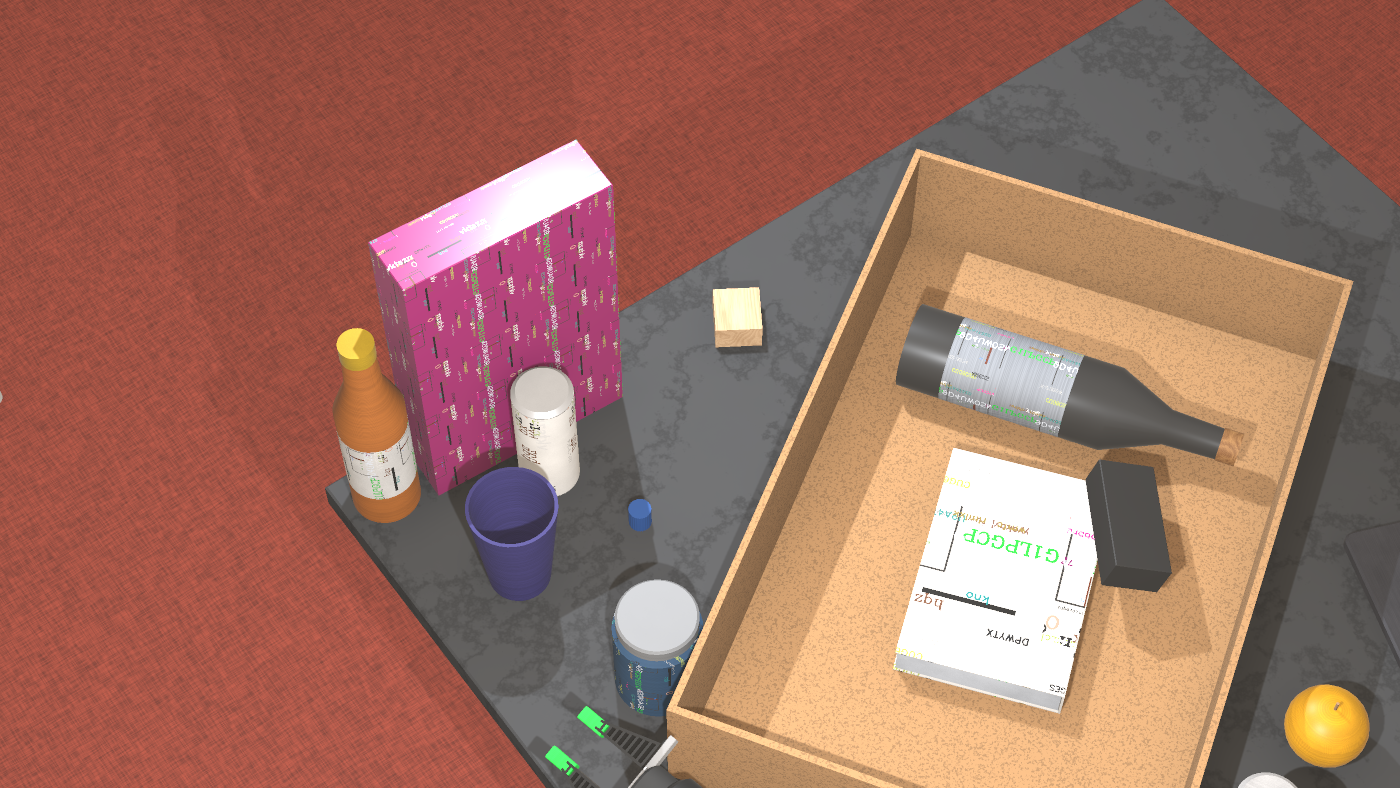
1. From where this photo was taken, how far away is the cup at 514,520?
2.03 meters.
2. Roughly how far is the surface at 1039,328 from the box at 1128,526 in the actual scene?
Estimated: 0.26 meters.
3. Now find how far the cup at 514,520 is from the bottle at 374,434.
0.15 meters or so.
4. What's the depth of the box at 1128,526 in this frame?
I'd say 2.00 meters.
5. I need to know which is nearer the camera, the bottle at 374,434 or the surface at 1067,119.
The bottle at 374,434 is closest.
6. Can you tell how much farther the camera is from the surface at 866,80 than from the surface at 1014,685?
About 1.61 meters further away.
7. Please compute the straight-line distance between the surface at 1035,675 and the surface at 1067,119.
About 0.63 meters, straight-line.
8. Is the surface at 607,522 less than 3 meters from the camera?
yes
